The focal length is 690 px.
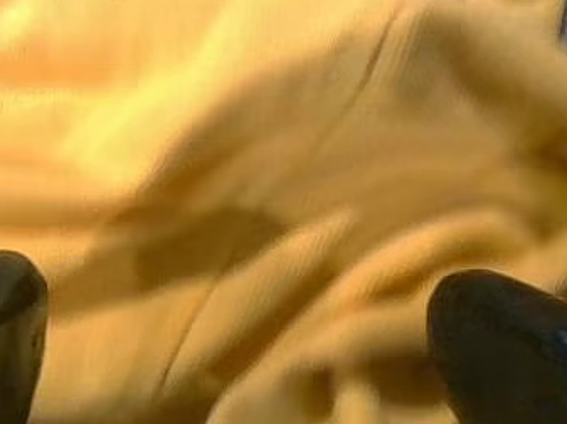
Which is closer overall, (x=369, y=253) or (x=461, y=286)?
(x=461, y=286)

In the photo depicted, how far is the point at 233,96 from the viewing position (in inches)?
4.44

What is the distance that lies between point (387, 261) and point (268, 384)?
3.0 centimetres

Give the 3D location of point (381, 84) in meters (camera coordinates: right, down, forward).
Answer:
(0.016, -0.021, 0.116)

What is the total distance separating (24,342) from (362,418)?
0.181 ft

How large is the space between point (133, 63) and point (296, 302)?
0.053 meters

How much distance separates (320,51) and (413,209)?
3.2 cm

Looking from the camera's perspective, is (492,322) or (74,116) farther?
(74,116)

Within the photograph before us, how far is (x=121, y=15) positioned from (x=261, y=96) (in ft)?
0.116

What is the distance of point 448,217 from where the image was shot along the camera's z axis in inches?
4.82

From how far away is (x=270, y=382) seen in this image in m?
0.111

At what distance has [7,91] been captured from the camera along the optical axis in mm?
130

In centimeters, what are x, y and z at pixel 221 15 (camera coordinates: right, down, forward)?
(-1.1, -3.5, 12.3)

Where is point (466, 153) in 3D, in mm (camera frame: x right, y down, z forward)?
(31, -10, 122)

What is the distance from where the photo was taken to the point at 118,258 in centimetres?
11.5

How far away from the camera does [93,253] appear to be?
0.370 feet

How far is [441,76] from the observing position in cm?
11.6

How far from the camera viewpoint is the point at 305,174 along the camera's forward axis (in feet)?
0.396

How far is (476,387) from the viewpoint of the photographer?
93mm

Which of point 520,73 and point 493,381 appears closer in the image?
point 493,381
